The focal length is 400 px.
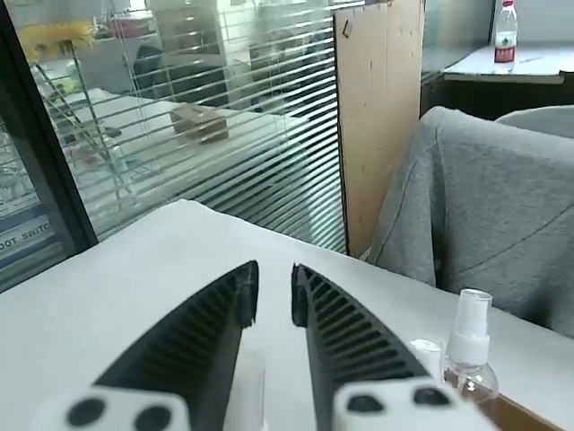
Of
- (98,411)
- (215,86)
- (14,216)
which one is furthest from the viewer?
(215,86)

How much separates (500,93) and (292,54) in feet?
3.37

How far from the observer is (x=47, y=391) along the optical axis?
1.319 ft

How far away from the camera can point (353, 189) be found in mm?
1316

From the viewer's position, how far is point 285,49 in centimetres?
98.0

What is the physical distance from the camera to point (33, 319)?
0.50 meters

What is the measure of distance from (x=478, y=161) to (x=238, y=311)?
393 mm

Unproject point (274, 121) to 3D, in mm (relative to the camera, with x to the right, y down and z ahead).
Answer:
(-50, -238, 1024)

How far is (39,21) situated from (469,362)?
27.05 inches

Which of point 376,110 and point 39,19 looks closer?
point 39,19

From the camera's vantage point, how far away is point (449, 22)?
5.048 feet

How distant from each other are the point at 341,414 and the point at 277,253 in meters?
0.51

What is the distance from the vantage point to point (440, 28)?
1490mm

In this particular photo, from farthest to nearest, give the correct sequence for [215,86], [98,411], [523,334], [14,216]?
[215,86] → [14,216] → [523,334] → [98,411]

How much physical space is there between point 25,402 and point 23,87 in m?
0.41

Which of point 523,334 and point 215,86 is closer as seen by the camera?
point 523,334

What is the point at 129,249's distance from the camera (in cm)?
61.5

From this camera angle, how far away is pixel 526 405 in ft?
1.17

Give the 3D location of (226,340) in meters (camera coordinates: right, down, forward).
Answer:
(-0.017, 0.032, 0.102)

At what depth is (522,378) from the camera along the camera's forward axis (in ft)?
1.25

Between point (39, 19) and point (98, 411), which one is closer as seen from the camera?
point (98, 411)

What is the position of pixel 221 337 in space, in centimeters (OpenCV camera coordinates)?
(-1.8, 3.0, 9.9)

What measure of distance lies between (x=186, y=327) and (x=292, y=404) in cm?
30.6
